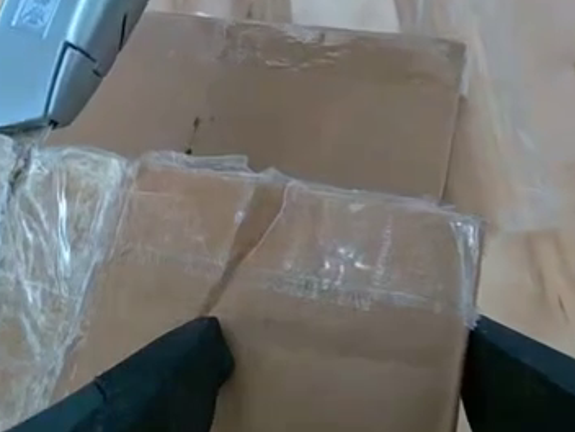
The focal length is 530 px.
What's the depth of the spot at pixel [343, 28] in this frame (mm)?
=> 216
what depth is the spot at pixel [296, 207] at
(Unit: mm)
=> 102
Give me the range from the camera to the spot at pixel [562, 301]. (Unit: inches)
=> 6.4
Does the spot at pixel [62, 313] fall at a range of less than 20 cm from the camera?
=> Yep.
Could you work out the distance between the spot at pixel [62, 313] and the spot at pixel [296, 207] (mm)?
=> 51
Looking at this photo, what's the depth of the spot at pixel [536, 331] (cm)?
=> 16.1
